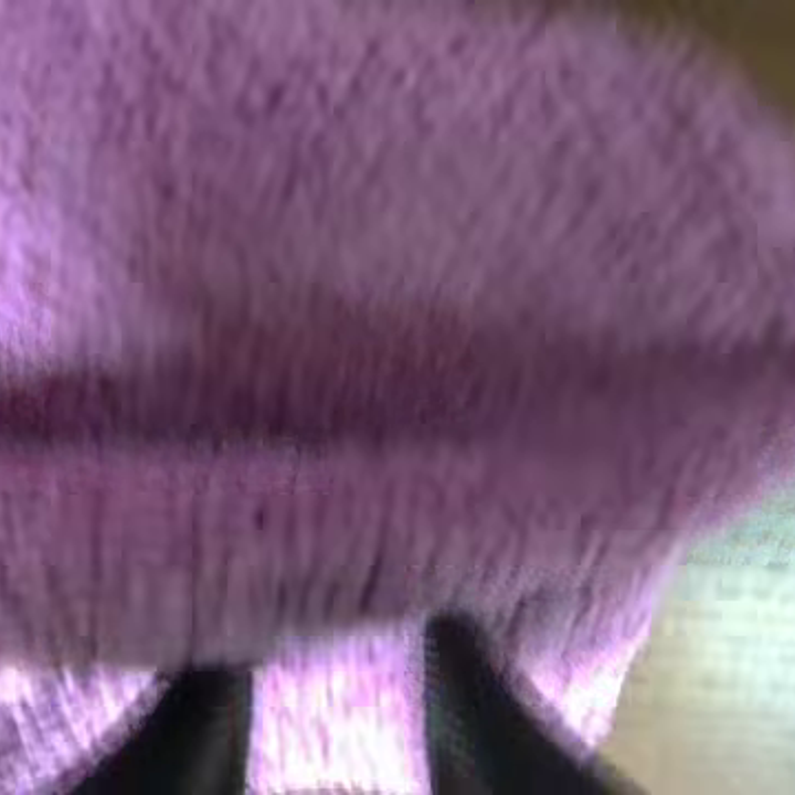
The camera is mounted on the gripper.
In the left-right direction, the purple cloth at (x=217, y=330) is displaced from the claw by 1.1 cm left.
